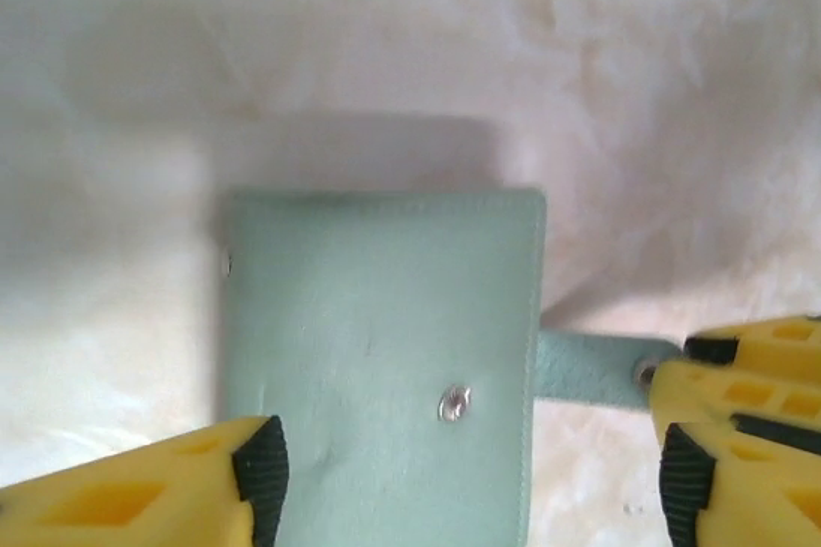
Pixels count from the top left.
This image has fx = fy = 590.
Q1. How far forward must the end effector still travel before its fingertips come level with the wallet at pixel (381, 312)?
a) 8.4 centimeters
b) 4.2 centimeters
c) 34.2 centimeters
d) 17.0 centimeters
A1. b) 4.2 centimeters

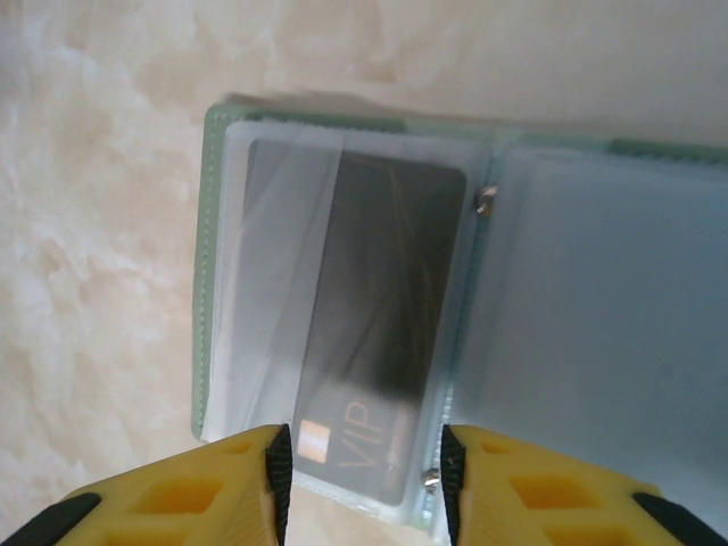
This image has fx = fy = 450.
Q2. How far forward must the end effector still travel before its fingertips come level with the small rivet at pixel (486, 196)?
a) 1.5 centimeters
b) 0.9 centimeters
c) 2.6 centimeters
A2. c) 2.6 centimeters

